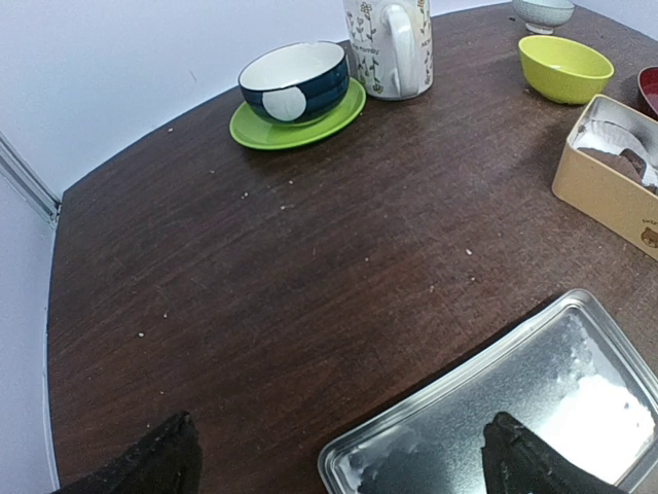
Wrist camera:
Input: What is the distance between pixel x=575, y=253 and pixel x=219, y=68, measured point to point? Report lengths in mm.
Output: 514 mm.
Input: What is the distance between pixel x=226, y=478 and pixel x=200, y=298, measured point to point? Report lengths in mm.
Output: 132 mm.
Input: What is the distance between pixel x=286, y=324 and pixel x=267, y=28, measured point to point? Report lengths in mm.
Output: 456 mm.
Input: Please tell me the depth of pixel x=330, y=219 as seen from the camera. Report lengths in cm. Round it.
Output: 27 cm.
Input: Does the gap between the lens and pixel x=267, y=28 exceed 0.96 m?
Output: No.
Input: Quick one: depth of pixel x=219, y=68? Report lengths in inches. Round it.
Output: 18 in.
